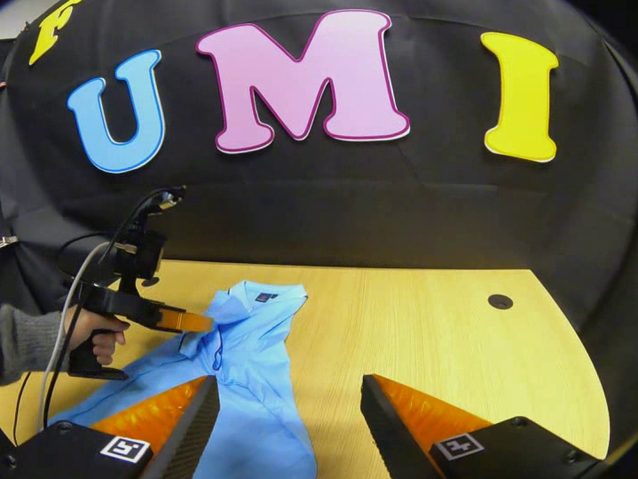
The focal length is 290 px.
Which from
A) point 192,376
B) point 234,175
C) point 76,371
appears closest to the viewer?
point 76,371

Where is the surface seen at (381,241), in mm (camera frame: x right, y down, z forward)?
(134, 3, 602)

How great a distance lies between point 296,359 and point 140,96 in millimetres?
658

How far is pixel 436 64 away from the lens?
371 mm

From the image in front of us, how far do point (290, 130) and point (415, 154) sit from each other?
0.23 metres

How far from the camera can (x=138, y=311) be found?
0.888 ft

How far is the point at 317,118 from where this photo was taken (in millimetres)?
468

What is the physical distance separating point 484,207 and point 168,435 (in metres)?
0.60

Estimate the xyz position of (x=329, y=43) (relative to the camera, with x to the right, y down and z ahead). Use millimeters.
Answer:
(32, -381, 380)

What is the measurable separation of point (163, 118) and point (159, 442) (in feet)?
2.05

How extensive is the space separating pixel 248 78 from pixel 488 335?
0.64 meters

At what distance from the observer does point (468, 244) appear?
55.6 centimetres

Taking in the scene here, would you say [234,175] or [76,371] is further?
[234,175]

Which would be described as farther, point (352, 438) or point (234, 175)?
point (234, 175)

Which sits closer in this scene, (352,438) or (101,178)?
(352,438)

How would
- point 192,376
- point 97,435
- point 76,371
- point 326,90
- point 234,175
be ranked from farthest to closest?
point 234,175
point 326,90
point 192,376
point 76,371
point 97,435

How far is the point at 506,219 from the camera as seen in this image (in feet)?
1.65

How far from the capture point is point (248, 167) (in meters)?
0.54

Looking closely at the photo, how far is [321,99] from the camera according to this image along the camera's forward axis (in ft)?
1.46

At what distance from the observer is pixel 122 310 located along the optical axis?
0.25 m

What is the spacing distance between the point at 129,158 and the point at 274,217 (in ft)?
1.28

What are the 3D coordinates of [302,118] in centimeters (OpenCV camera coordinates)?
(-2.5, -24.6, 46.9)

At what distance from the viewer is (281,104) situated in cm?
45.6
